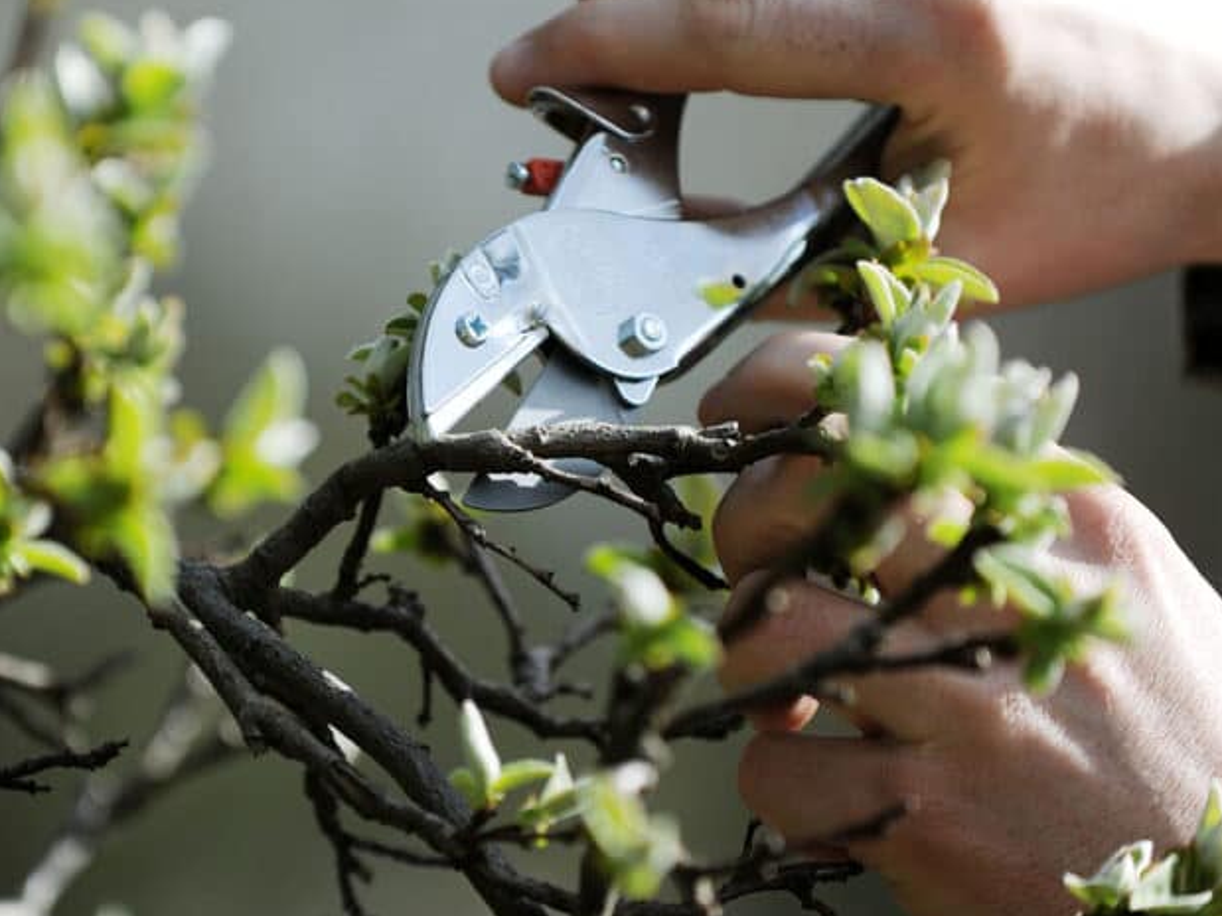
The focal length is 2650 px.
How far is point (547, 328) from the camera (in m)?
0.53
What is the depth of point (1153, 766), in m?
0.51
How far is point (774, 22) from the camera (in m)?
0.58
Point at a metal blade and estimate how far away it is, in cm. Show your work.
Location: (476, 332)
Endpoints: (421, 429), (522, 241)
Apparent size = √((522 − 421)² + (429 − 241)²) = 213 px
Actual size ≈ 4.0 cm
Depth = focal length × actual size ÷ apparent size = 2650 × 4.0 ÷ 213 = 49.8 cm
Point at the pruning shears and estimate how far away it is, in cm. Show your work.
Location: (612, 277)
Endpoints: (411, 415), (897, 111)
Apparent size = √((897 − 411)² + (415 − 111)²) = 573 px
Actual size ≈ 11.7 cm
Depth = focal length × actual size ÷ apparent size = 2650 × 11.7 ÷ 573 = 54.1 cm
